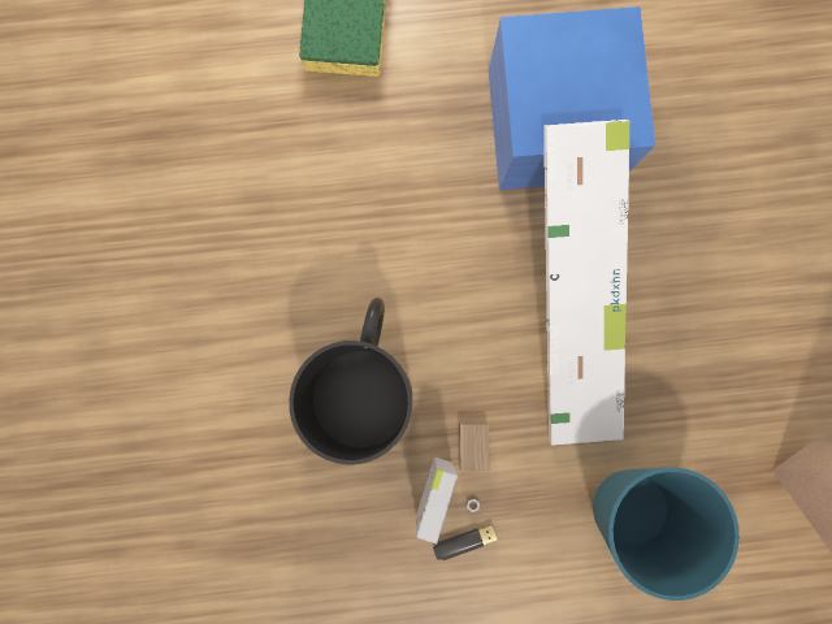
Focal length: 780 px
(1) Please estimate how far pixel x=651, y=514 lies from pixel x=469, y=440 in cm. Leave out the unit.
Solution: 15.9
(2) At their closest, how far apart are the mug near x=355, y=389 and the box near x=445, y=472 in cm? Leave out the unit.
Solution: 3.3
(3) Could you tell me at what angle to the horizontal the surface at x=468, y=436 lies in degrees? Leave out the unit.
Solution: 0
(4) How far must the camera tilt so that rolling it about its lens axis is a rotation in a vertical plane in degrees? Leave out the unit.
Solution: 85
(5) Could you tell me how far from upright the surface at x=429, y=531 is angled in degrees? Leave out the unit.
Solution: 90
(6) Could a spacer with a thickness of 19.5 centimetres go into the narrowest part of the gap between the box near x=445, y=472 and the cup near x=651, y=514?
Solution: Nope
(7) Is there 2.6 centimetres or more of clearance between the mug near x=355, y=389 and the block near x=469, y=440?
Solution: Yep
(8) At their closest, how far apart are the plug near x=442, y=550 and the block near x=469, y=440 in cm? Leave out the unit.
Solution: 4.4
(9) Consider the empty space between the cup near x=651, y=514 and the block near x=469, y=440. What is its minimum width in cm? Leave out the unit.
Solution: 8.7
